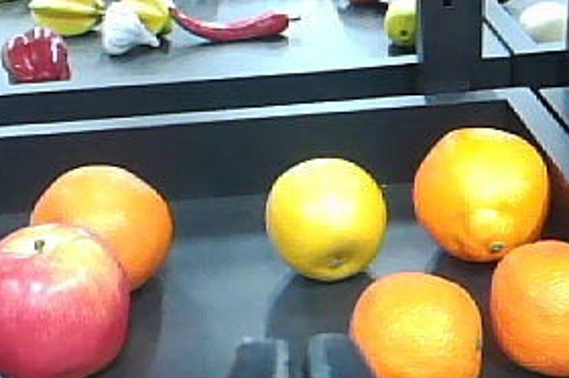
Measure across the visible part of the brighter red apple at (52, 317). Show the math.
Real size ≈ 9.7 cm
Opposite edges: (10, 233), (82, 377)
Size in the image = √((82 - 10)² + (377 - 233)²) = 161 px
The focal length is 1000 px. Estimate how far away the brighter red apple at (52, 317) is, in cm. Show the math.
Distance from the camera = focal length × real size / size in the image = 1000 × 9.7 / 161 = 60.2 cm
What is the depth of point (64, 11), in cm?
131.0
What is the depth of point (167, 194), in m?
0.84
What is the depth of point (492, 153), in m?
0.69
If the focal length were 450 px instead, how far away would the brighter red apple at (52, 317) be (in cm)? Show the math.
Distance from the camera = focal length × real size / size in the image = 450 × 9.7 / 161 = 27.1 cm
